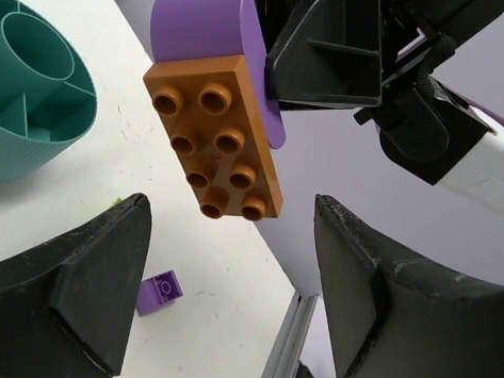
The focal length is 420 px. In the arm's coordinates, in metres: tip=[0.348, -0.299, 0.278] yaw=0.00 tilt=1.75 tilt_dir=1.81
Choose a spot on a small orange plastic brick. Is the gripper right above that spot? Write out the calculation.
Small orange plastic brick: pixel (205, 101)
Spot straight below the gripper: (230, 203)
Error right in the picture ≈ -0.036 m
Error up in the picture ≈ -0.002 m
Picture right, in the arm's axes = (cos(yaw), sin(yaw)) = (cos(0.00), sin(0.00)) = (1.000, 0.000)
Picture up, in the arm's axes = (-sin(yaw), cos(yaw)) = (0.000, 1.000)
Move = error right · picture right + error up · picture up = -0.036 · (1.000, 0.000) + (-0.002) · (0.000, 1.000) = (-0.036, -0.002) m
New position = tip + move = (0.348, -0.299) + (-0.036, -0.002) = (0.312, -0.301) m
Length of the move = √((-0.036)² + (-0.002)²) = 0.036 m
Lined up (within 0.02 m)? 0.036 ≥ 0.02, so no
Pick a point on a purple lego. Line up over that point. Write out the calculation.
Purple lego: pixel (160, 290)
Spot straight below the gripper: (230, 203)
Error right in the picture ≈ 0.160 m (measured parallel to the ground, though from here the point appears left of the landing spot)
Error up in the picture ≈ 0.179 m (measured parallel to the ground, though from here the point appears below the landing spot)
Picture right, in the arm's axes = (cos(yaw), sin(yaw)) = (cos(0.00), sin(0.00)) = (1.000, 0.000)
Picture up, in the arm's axes = (-sin(yaw), cos(yaw)) = (0.000, 1.000)
Move = error right · picture right + error up · picture up = 0.160 · (1.000, 0.000) + 0.179 · (0.000, 1.000) = (0.160, 0.179) m
New position = tip + move = (0.348, -0.299) + (0.160, 0.179) = (0.508, -0.120) m
Length of the move = √(0.160² + 0.179²) = 0.240 m
Lined up already (within 0.02 m)? 0.240 ≥ 0.02, so no
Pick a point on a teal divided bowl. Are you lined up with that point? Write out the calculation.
Teal divided bowl: pixel (3, 91)
Spot straight below the gripper: (230, 203)
Error right in the picture ≈ -0.083 m
Error up in the picture ≈ 0.174 m
Picture right, in the arm's axes = (cos(yaw), sin(yaw)) = (cos(0.00), sin(0.00)) = (1.000, 0.000)
Picture up, in the arm's axes = (-sin(yaw), cos(yaw)) = (0.000, 1.000)
Move = error right · picture right + error up · picture up = -0.083 · (1.000, 0.000) + 0.174 · (0.000, 1.000) = (-0.083, 0.174) m
New position = tip + move = (0.348, -0.299) + (-0.083, 0.174) = (0.265, -0.125) m
Length of the move = √((-0.083)² + 0.174²) = 0.193 m
Lined up (within 0.02 m)? 0.193 ≥ 0.02, so no
